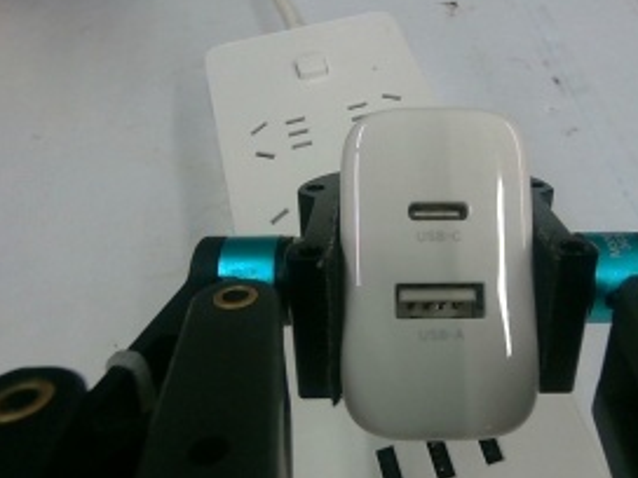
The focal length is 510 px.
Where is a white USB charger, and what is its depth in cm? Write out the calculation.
Position in the image: (435, 272)
Endpoints: (440, 108), (440, 439)
Size in the image = 439 − 108 = 331 px
Physical size ≈ 6.2 cm
Distance = focal length × physical size ÷ size in the image = 510 × 6.2 ÷ 331 = 9.6 cm
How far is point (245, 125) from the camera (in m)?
0.198
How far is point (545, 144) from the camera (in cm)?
22.9
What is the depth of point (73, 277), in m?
0.200
